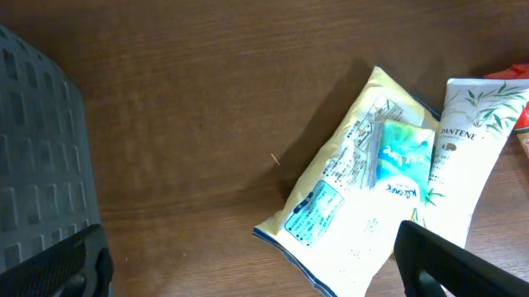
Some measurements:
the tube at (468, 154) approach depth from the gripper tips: 6.7 inches
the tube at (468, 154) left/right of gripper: right
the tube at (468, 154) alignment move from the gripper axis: 8.1 inches to the right / 2.6 inches down
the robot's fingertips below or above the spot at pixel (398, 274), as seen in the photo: above
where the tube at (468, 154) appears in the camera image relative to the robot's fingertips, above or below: above
